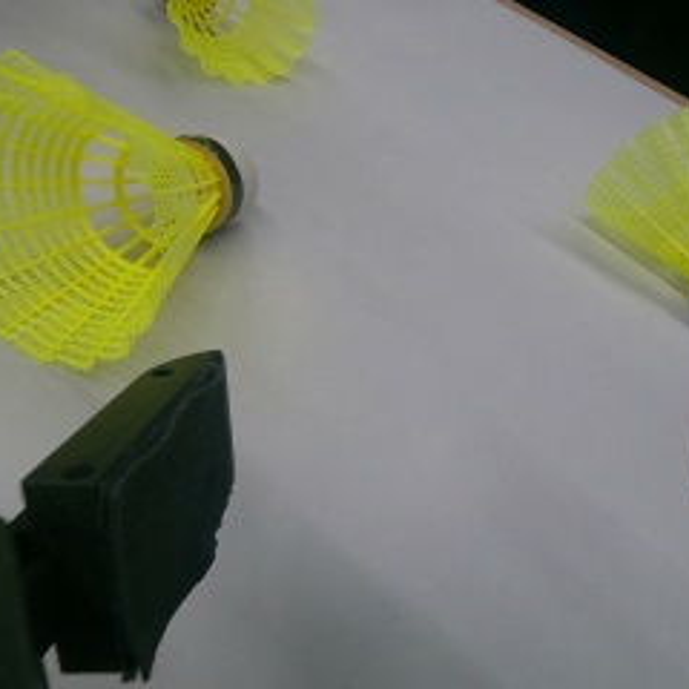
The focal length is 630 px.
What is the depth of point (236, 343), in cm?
16.4
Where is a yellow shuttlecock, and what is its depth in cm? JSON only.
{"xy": [73, 202], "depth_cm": 15.9}
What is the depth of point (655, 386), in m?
0.199
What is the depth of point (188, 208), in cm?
15.8
